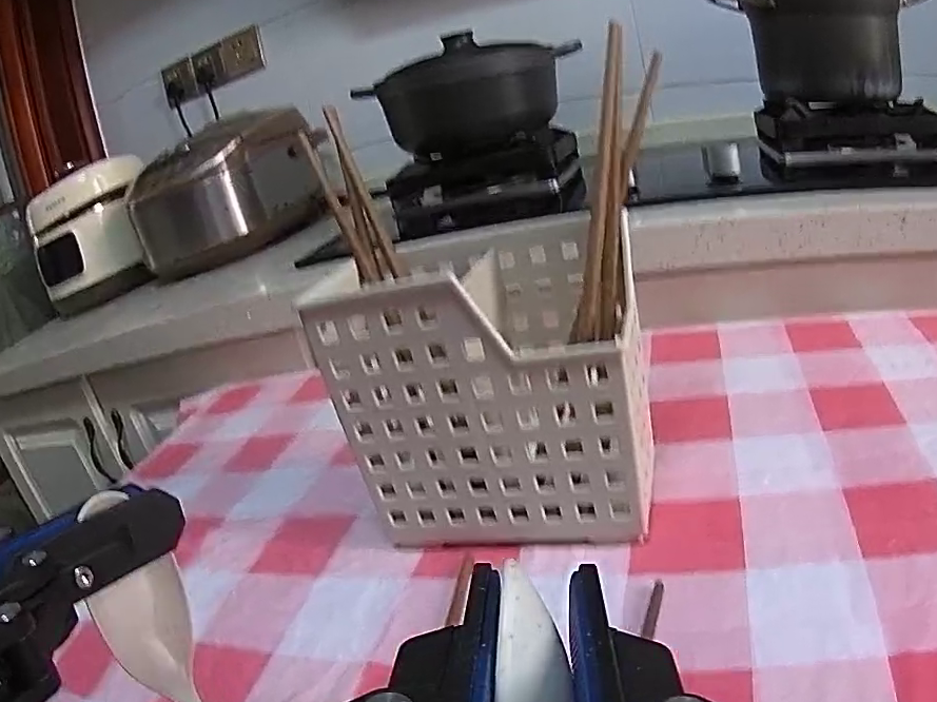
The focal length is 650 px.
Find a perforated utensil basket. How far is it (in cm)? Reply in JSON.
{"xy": [488, 428], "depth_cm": 29.8}
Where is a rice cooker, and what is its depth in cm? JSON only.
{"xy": [91, 256], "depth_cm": 88.2}
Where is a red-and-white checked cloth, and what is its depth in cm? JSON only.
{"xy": [910, 528], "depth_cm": 27.7}
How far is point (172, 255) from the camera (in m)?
0.828
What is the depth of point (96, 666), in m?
0.302
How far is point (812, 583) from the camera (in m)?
0.267
